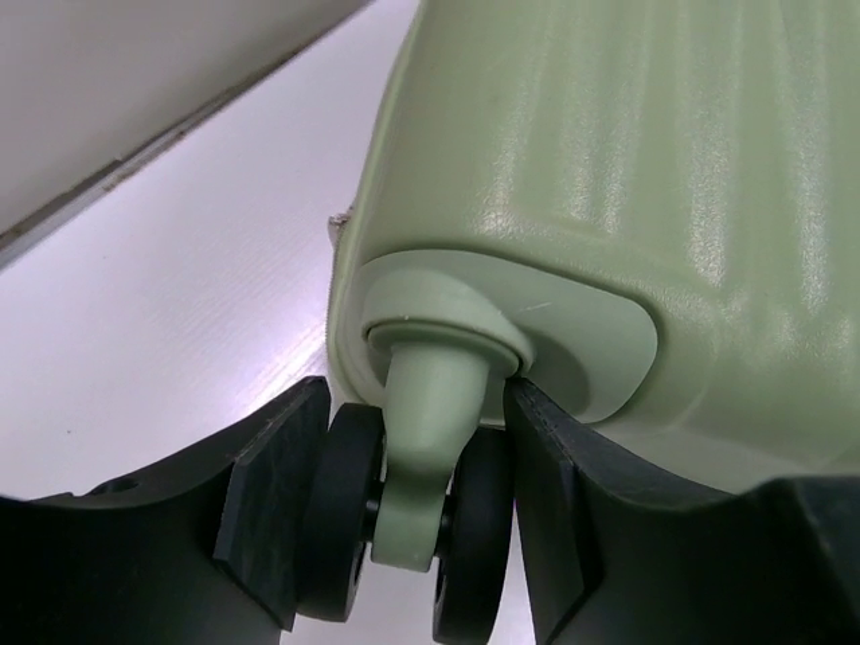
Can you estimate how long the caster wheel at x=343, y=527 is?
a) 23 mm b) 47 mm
b)

